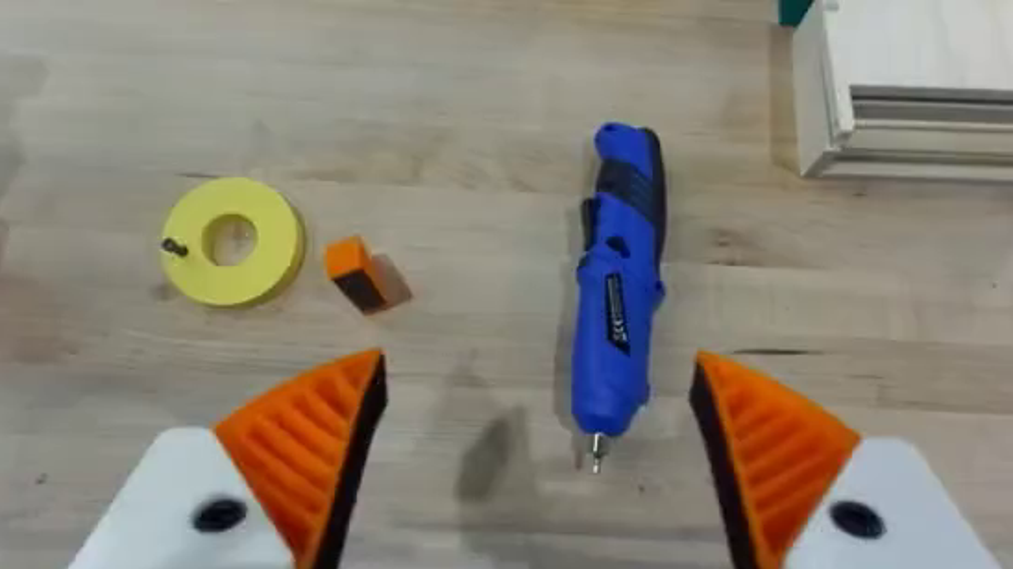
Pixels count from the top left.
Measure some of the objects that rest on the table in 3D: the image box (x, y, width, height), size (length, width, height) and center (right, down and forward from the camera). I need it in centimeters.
1. orange block: [325, 236, 67, 78], [2.9, 2.4, 8.8], [-8.5, -0.2, 41.0] cm

